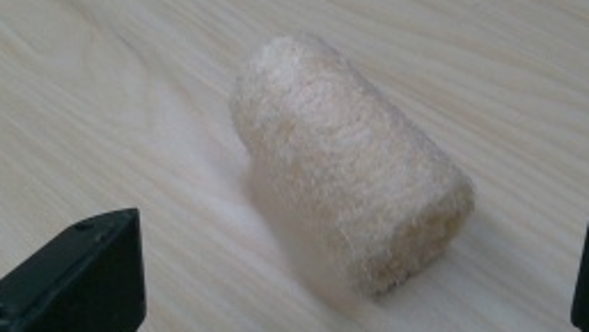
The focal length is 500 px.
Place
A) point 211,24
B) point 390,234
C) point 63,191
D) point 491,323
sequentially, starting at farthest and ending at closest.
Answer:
1. point 211,24
2. point 63,191
3. point 491,323
4. point 390,234

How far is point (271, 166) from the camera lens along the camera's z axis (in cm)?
16.4

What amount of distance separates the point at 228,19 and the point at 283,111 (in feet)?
0.35

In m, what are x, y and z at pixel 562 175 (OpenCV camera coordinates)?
(0.107, 0.004, 0.195)

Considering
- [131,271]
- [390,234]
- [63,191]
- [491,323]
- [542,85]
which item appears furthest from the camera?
[542,85]

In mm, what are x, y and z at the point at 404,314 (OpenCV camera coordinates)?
(37, 50, 165)

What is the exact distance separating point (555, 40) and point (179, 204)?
7.51 inches

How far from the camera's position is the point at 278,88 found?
0.16 metres

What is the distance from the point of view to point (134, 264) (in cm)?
8.4

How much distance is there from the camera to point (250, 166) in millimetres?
198

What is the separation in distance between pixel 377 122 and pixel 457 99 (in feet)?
0.28

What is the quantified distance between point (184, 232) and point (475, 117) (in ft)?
0.42

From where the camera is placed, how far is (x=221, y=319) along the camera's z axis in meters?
0.17

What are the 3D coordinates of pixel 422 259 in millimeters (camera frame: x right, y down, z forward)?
(43, 31, 163)

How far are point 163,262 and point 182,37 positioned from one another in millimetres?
113

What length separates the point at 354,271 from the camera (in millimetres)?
142

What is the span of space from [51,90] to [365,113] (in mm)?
146

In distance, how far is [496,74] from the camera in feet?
0.74

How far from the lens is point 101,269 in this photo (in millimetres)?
74

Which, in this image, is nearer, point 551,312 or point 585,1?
point 551,312

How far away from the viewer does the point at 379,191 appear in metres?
0.14

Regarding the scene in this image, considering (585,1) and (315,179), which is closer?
(315,179)

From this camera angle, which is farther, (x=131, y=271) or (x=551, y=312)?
(x=551, y=312)
